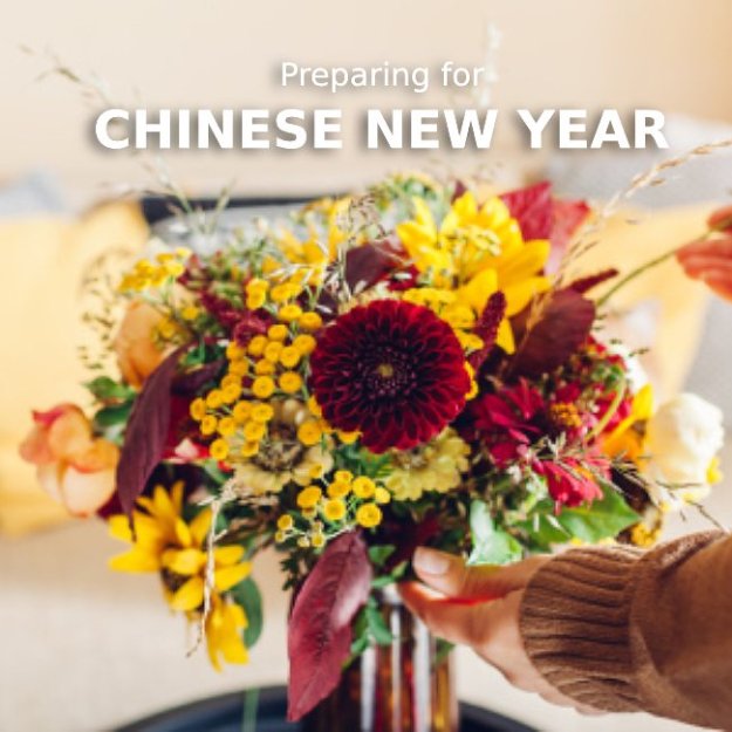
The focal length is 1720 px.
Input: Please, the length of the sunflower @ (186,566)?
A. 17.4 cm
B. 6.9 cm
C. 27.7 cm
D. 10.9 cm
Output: D
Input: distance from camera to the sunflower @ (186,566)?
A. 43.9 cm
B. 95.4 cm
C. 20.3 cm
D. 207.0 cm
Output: B
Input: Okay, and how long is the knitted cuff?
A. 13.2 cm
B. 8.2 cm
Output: B
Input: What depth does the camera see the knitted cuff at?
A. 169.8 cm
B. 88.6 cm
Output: B
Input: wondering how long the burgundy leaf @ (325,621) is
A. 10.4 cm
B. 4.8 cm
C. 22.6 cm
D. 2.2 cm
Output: A
